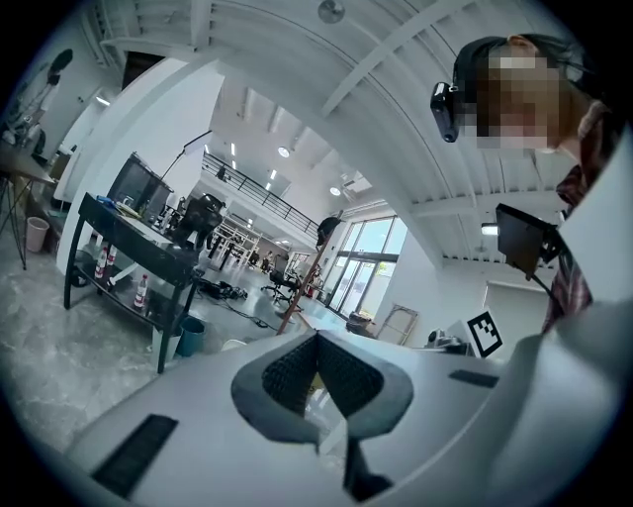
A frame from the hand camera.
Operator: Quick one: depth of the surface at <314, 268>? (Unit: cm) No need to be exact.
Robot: The surface at <314, 268> sits about 114 cm away.
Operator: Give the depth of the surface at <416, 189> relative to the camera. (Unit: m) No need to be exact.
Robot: Looks like 1.86 m.
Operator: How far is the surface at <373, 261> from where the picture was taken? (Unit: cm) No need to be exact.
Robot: The depth is 532 cm.
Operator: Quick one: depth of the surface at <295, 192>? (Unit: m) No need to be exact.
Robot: 7.11 m.
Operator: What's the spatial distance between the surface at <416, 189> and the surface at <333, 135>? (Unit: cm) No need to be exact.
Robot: The distance is about 142 cm.
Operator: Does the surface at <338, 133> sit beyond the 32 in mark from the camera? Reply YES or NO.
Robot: YES
